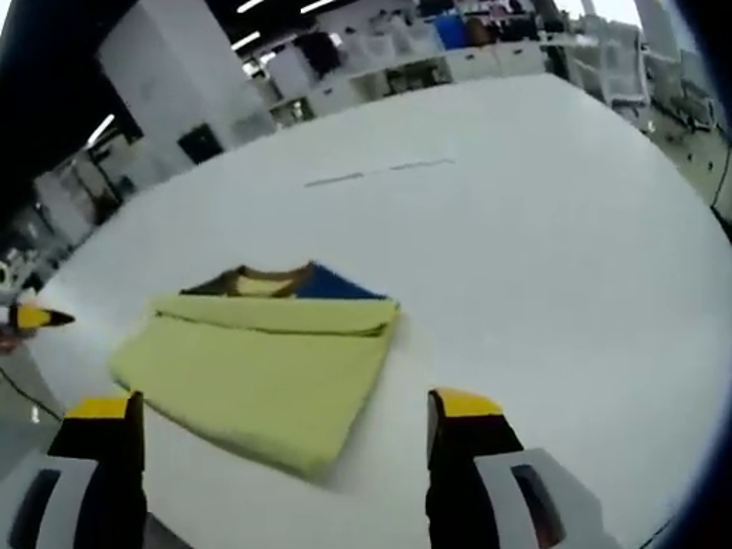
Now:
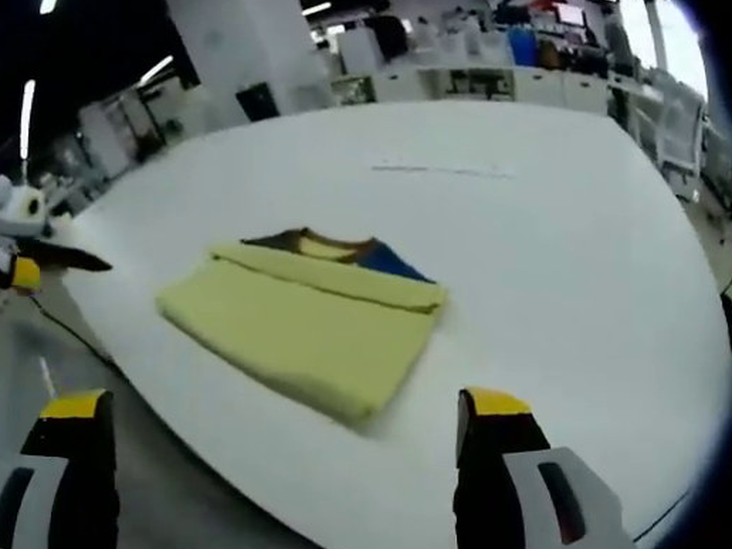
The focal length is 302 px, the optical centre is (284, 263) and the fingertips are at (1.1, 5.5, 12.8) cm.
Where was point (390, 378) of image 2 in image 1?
[343, 418]
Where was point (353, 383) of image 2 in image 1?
[304, 432]
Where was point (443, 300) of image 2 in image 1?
[393, 316]
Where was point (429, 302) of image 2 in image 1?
[377, 323]
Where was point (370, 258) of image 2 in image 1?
[310, 286]
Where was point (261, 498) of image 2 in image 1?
out of view
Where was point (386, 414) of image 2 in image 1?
[343, 459]
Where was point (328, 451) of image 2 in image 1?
[286, 509]
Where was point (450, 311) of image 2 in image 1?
[404, 325]
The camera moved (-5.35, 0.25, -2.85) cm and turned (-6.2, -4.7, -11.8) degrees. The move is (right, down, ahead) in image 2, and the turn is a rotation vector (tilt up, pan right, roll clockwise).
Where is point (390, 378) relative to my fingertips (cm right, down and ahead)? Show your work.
Same point in image 1: (343, 418)
Lens distortion: too large to triangulate
Depth by eye ≈ 23.5 cm
Right of the camera ≈ 9.1 cm
Down from the camera ≈ 9.8 cm
Offset = (right, down, depth) − fingertips = (9.1, 9.8, 23.5) − (1.1, 5.5, 12.8) = (8.0, 4.3, 10.7) cm
Between the fingers? no
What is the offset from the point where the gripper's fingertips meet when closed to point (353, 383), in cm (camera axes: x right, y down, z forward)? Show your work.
Same point in image 1: (304, 432)
Lens distortion: too large to triangulate
Depth by eye ≈ 24.4 cm
Right of the camera ≈ 6.1 cm
Down from the camera ≈ 10.5 cm
Offset = (right, down, depth) − fingertips = (6.1, 10.5, 24.4) − (1.1, 5.5, 12.8) = (5.0, 5.0, 11.6) cm
Between the fingers? no
